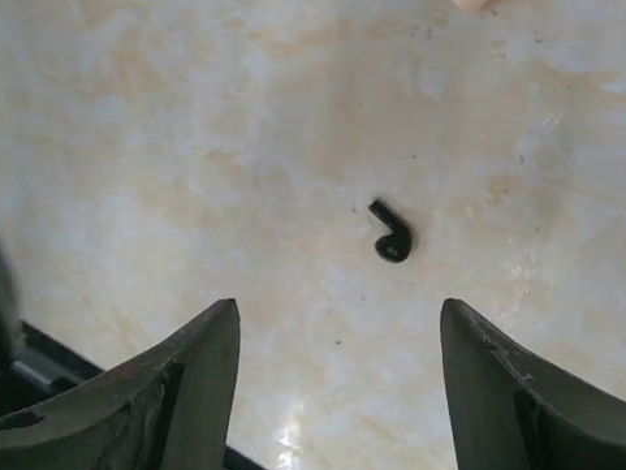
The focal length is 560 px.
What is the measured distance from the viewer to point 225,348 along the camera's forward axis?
0.425ft

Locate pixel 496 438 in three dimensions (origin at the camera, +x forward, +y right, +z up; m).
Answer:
(0.093, 0.031, -0.034)

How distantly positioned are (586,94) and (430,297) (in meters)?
0.11

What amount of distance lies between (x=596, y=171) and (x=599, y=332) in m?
0.07

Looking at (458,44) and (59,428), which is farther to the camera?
(458,44)

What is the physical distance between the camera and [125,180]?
359mm

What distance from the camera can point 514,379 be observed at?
89 millimetres

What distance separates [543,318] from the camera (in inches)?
9.41

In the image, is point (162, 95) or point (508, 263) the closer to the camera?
point (508, 263)

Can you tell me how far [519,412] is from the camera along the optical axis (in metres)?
0.08

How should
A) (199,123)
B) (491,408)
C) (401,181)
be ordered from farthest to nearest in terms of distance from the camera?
(199,123)
(401,181)
(491,408)

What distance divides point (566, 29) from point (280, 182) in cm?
15.4

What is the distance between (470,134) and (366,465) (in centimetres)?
18.7

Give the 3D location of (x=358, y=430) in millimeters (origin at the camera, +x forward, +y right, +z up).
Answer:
(305, 25, -106)

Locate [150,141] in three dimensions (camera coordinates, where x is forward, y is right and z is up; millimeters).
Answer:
(341, -95, 56)

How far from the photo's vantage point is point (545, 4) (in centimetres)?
21.3

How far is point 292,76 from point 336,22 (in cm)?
3.5

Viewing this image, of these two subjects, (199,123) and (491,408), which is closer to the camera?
(491,408)

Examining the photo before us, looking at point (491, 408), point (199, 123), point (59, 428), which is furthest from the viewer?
point (199, 123)

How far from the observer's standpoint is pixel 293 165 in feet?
0.95

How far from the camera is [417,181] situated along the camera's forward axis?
0.843ft

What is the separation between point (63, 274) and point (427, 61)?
0.30m

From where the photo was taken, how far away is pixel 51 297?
0.43 m
